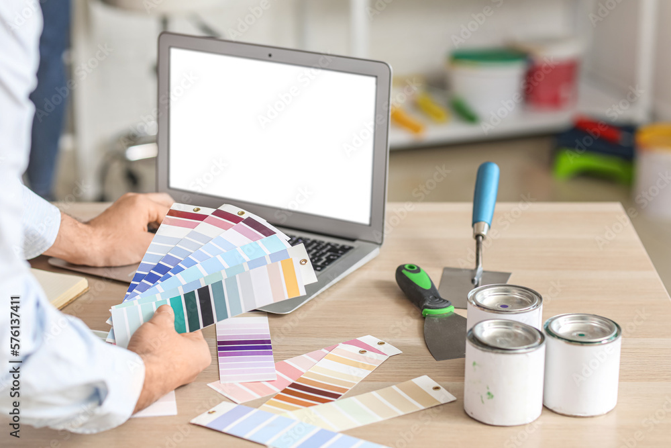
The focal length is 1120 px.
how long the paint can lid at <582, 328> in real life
~0.08 meters
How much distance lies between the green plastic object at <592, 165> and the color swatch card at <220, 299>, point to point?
~2.15 meters
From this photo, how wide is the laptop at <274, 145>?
~0.34 meters
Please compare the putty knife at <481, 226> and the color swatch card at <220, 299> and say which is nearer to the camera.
the color swatch card
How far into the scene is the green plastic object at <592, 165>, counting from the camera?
~3.14 meters
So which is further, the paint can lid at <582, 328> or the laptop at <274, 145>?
the laptop
